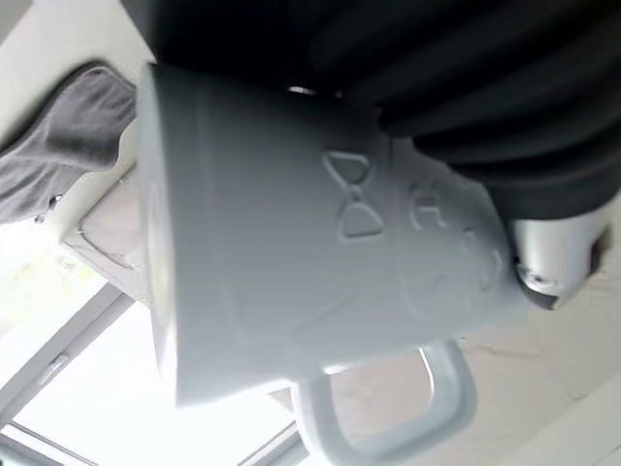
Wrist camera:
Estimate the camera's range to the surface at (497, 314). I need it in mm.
About 87 mm from the camera.
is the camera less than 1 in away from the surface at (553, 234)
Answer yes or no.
no
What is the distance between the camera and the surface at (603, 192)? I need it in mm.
Maybe 61 mm.
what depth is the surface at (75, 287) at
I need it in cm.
Close to 77.6 cm.
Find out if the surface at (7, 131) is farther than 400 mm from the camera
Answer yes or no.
no
